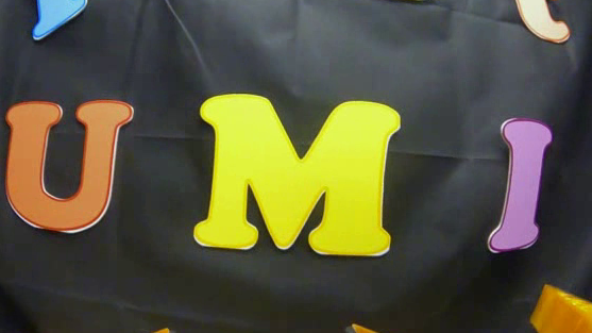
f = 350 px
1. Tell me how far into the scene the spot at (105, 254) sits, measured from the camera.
Its depth is about 52.3 cm.
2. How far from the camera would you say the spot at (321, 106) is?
56.7 cm.
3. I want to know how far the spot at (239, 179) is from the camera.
Maybe 54.8 cm.
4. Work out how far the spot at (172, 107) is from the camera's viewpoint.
Estimated at 54.7 cm.
